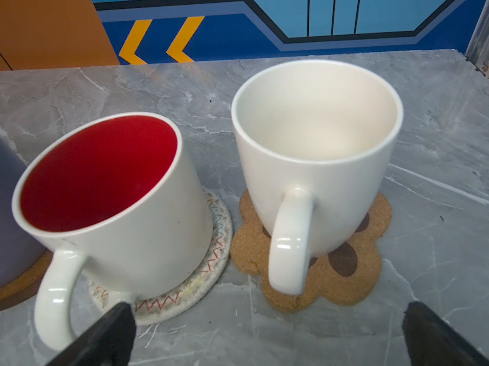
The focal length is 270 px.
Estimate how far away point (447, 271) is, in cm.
17.9
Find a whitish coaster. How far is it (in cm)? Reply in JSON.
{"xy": [153, 310], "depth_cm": 17.0}
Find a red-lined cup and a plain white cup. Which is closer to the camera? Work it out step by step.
Red-lined cup: at (109, 199), depth ≈ 19.5 cm
Plain white cup: at (317, 114), depth ≈ 17.3 cm
Compare the depths: 17.3 < 19.5
Closer to the camera: plain white cup
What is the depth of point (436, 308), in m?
0.165
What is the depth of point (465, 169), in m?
0.237
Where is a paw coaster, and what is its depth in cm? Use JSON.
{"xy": [343, 274], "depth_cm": 17.6}
